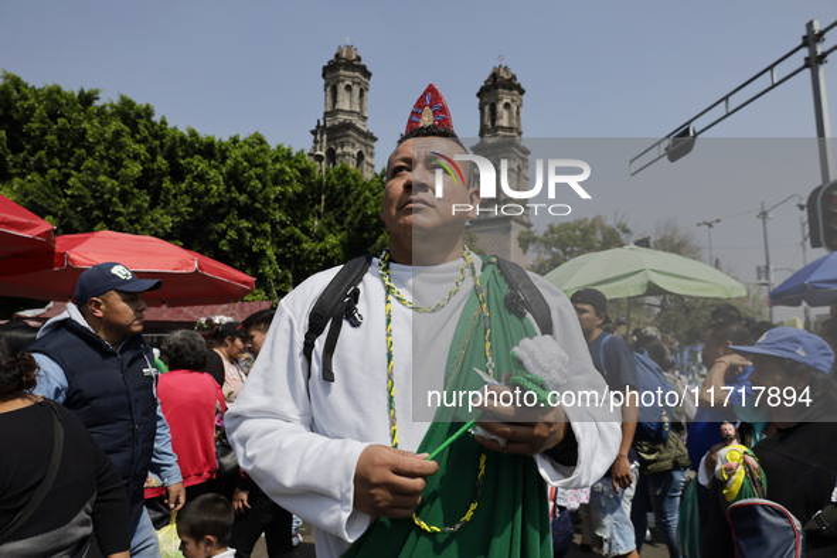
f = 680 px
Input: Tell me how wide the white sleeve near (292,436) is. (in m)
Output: 0.237
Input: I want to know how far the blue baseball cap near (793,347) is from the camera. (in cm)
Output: 155.0
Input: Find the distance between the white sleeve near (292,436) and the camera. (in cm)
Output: 128.4
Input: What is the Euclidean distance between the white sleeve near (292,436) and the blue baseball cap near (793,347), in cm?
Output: 113.2
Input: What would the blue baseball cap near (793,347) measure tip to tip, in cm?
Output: 23.1
